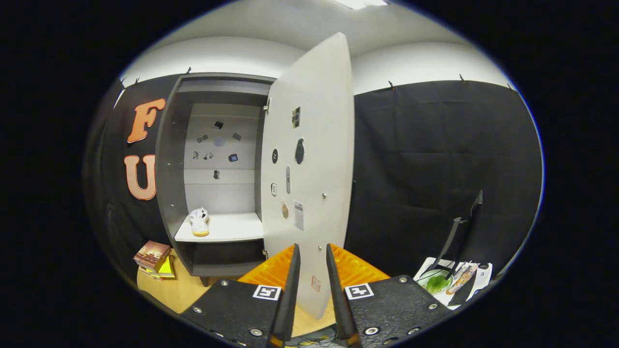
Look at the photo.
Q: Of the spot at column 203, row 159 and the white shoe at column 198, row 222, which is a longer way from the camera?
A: spot at column 203, row 159
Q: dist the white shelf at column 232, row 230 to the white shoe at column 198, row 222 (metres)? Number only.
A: 0.066
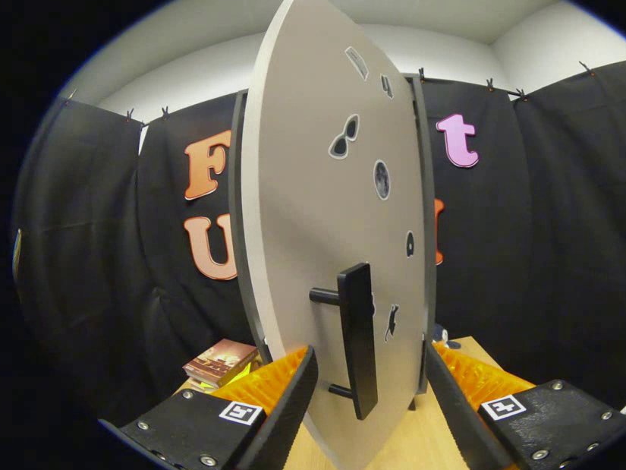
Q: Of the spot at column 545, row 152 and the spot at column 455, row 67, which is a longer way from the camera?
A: spot at column 455, row 67
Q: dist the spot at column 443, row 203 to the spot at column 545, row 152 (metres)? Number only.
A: 0.664
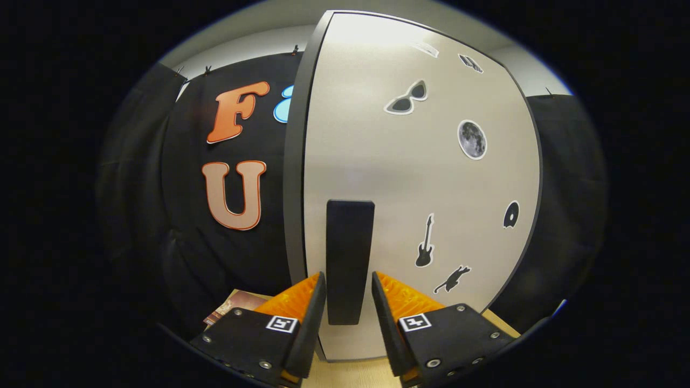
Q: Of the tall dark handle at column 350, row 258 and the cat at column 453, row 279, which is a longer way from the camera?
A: cat
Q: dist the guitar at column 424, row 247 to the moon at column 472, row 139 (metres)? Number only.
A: 0.126
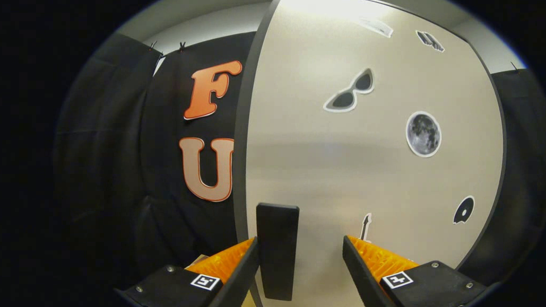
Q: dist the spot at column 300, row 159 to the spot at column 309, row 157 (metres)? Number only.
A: 0.008
